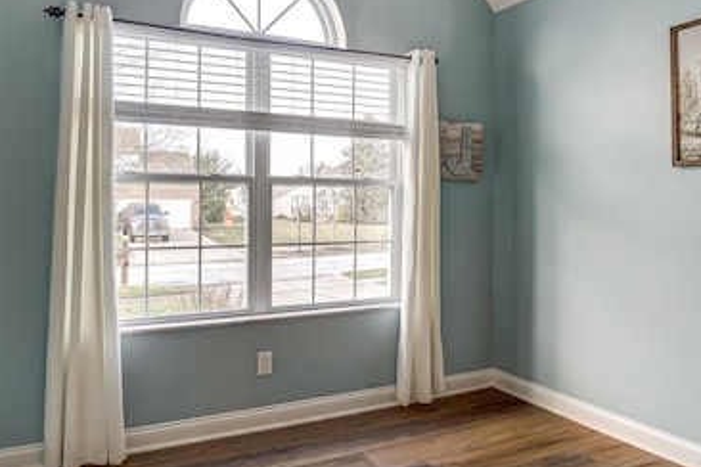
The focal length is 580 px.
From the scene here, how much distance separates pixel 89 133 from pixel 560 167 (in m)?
2.58

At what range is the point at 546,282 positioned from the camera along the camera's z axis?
11.7 feet

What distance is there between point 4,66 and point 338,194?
1.79m

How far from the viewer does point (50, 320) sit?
259cm

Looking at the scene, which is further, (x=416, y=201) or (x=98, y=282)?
(x=416, y=201)

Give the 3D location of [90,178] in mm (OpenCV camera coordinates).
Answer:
(-1180, -246, 2633)

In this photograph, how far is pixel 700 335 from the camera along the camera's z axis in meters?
2.76

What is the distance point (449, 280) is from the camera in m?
3.76

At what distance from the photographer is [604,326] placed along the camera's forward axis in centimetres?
322

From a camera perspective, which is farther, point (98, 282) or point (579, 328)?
point (579, 328)

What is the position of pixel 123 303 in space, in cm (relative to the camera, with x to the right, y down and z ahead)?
(-114, 35, 290)

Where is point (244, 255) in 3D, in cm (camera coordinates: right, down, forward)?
(-59, 12, 320)

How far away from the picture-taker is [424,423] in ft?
10.7

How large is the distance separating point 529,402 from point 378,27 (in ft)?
8.19

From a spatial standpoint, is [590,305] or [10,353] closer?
[10,353]

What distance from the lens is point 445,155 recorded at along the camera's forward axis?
369cm

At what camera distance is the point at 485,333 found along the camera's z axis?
3918mm

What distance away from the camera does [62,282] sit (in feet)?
8.54

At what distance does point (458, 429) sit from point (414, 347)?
55 cm

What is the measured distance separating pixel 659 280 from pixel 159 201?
2580mm

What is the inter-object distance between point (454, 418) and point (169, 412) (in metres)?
1.60
